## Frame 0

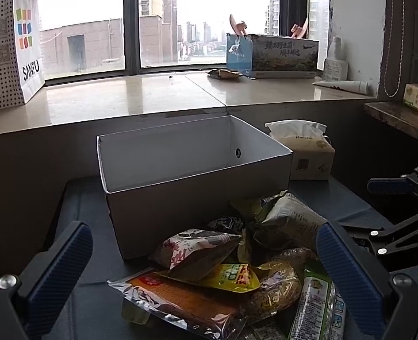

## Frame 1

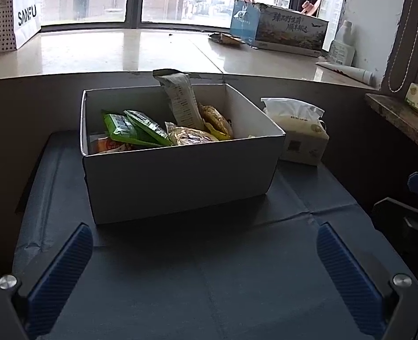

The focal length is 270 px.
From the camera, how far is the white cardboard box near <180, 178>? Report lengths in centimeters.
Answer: It's 36.5 cm away.
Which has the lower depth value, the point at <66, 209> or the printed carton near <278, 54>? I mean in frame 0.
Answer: The point at <66, 209> is the nearer one.
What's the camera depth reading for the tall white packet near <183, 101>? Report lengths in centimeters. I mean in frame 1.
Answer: 46.2 cm from the camera.
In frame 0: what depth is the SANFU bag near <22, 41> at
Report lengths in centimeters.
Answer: The camera is 65.8 cm from the SANFU bag near <22, 41>.
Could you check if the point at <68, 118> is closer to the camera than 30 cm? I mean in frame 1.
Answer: no
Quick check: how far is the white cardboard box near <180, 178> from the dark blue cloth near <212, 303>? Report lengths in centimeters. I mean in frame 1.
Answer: Approximately 16.7 cm.
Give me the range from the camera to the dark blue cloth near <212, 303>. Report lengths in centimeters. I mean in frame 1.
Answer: 29.6 cm from the camera.
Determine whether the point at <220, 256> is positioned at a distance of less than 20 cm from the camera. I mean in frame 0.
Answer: no
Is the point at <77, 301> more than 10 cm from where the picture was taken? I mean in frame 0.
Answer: yes
